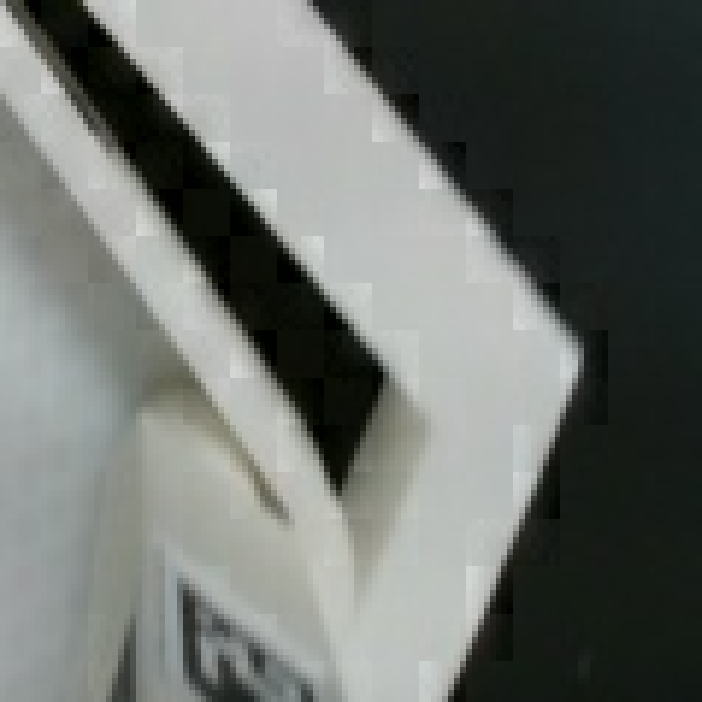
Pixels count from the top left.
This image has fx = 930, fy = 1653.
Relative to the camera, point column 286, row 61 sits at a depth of 16 cm.
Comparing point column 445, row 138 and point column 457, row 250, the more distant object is point column 445, row 138.
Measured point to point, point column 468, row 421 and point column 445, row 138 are 4 cm apart.
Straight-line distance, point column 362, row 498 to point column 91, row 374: 6 cm.
